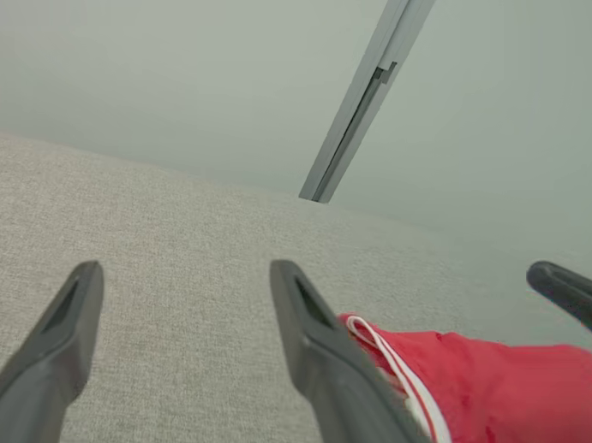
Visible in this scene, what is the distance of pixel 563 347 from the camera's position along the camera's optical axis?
0.33 metres

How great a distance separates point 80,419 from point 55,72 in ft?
1.97

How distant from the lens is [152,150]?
69.4 cm

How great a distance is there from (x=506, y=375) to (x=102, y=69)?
2.050 feet

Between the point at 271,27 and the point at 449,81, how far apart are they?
1.030ft

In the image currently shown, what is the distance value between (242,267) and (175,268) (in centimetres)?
5.1

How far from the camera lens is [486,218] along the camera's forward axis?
936mm

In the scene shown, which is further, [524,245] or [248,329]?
[524,245]

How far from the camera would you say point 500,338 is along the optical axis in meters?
0.35

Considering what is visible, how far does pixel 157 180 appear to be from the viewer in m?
0.39

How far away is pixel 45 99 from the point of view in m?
0.60

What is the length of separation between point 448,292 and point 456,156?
0.51 meters

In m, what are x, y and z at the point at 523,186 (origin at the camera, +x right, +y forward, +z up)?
(0.425, 0.912, 0.064)

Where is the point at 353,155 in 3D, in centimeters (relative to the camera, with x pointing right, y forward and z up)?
(9.9, 80.7, 11.8)

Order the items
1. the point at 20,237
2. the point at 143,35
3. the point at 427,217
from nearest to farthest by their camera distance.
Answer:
the point at 20,237
the point at 143,35
the point at 427,217

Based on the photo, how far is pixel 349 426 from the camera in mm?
68

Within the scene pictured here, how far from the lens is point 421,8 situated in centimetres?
70.3

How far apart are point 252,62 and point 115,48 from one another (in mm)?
209

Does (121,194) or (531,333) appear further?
(531,333)

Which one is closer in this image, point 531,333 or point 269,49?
point 531,333

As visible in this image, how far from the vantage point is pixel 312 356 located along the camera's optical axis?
0.261ft

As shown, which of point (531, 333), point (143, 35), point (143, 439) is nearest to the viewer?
point (143, 439)

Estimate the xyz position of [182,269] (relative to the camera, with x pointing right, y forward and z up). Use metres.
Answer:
(-0.073, 0.270, -0.032)
